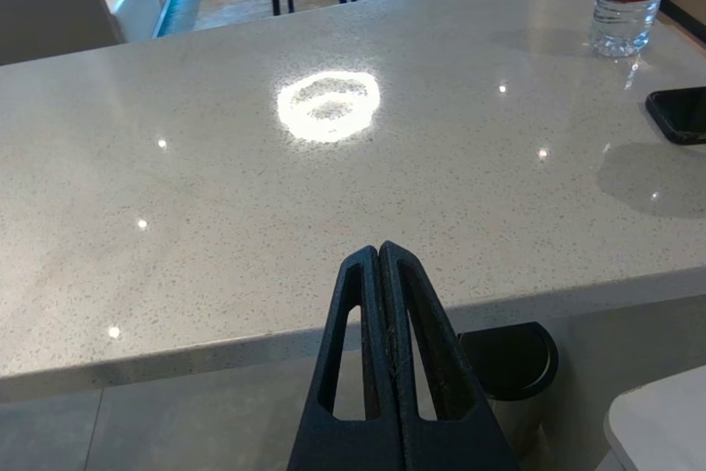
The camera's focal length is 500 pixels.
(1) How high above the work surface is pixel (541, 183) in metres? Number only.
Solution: 0.00
